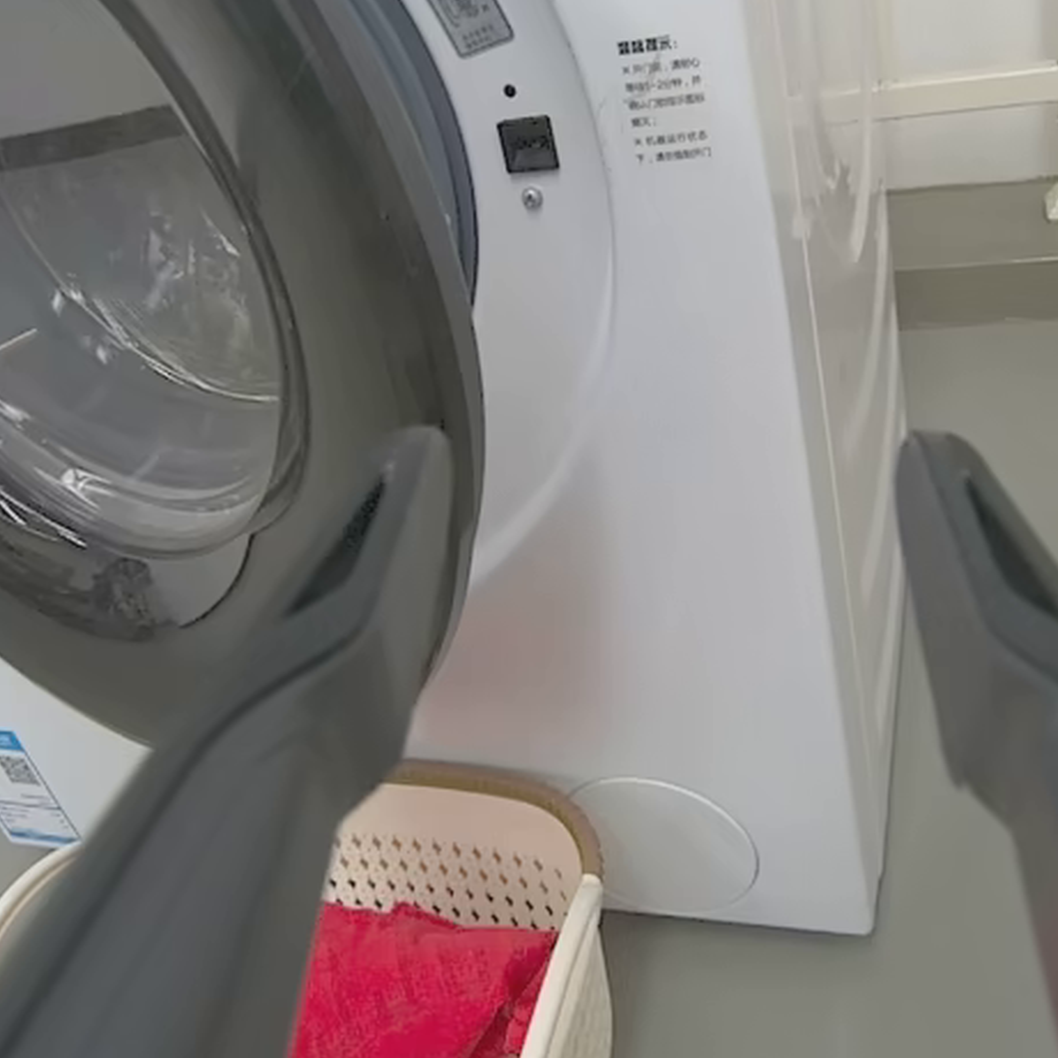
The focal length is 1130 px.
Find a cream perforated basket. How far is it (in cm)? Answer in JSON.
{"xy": [468, 847], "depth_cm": 62.1}
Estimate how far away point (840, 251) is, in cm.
61.4
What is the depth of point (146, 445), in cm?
59.5
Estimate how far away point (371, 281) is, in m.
0.341
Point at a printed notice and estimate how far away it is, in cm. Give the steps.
Position in the image: (663, 77)
Edges: (656, 34), (674, 162)
Size in the image = √((674 − 656)² + (162 − 34)²) = 129 px
Actual size ≈ 4.8 cm
Depth = focal length × actual size / size in the image = 1130 × 4.8 / 129 = 42.0 cm
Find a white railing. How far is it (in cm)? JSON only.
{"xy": [1010, 88], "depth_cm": 134.0}
